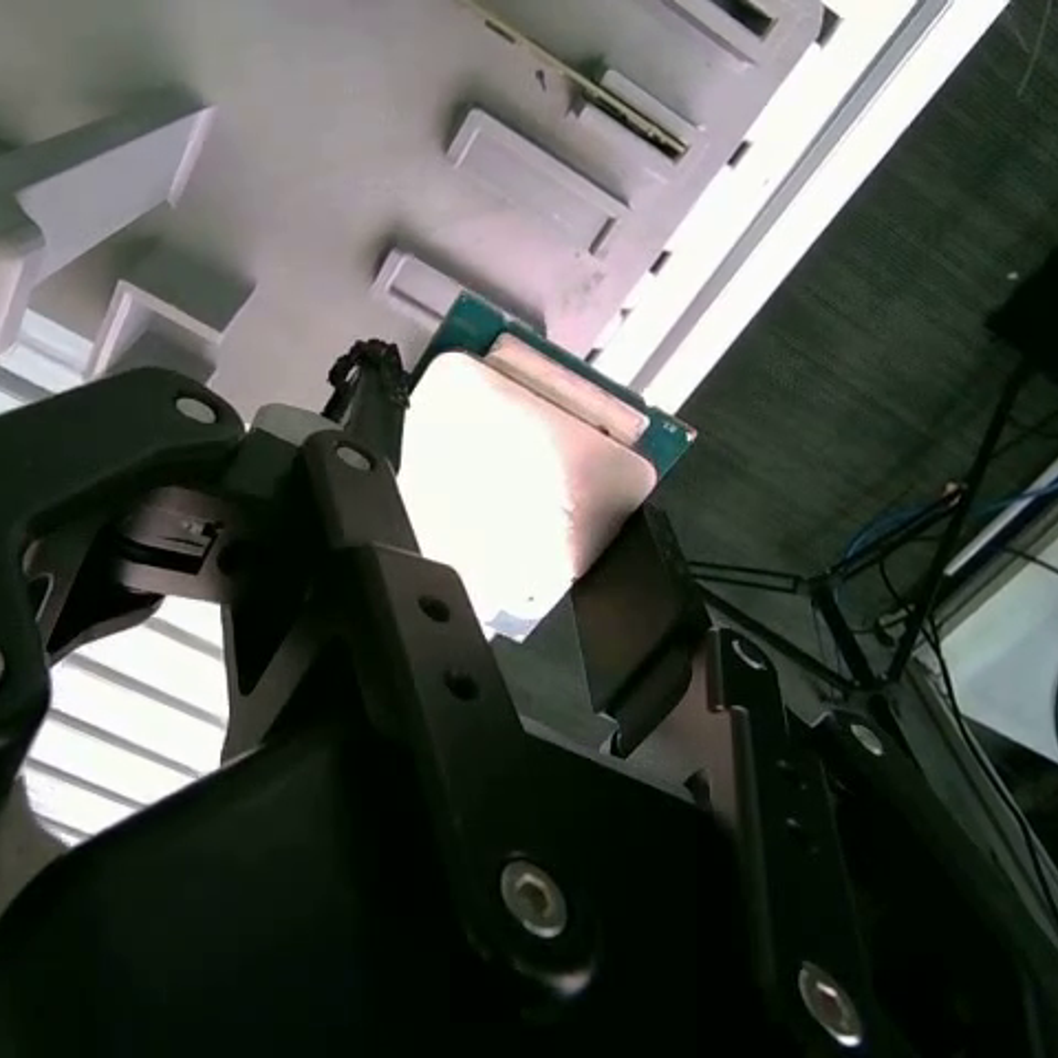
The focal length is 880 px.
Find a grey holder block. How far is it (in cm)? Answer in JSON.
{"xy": [490, 153], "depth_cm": 25.7}
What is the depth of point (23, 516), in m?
0.080
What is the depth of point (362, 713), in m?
0.082
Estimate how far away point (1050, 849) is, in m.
1.619
